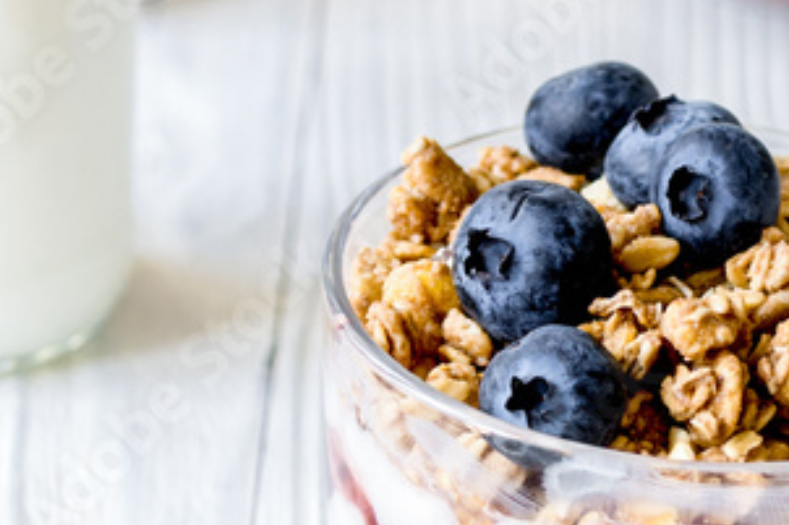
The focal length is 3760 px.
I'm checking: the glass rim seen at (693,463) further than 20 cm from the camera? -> yes
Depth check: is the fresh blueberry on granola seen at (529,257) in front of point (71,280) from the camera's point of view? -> yes
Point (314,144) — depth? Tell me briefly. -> I'd say 61.7 cm.
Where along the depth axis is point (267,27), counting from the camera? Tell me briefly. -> 65.4 cm.
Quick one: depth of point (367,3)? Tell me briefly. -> Its depth is about 66.4 cm.
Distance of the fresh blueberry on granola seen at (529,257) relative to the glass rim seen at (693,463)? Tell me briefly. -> Approximately 3.8 cm.
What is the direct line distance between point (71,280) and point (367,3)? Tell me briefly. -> Straight line: 12.9 cm.
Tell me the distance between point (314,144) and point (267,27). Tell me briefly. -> Around 4.3 cm, point to point.
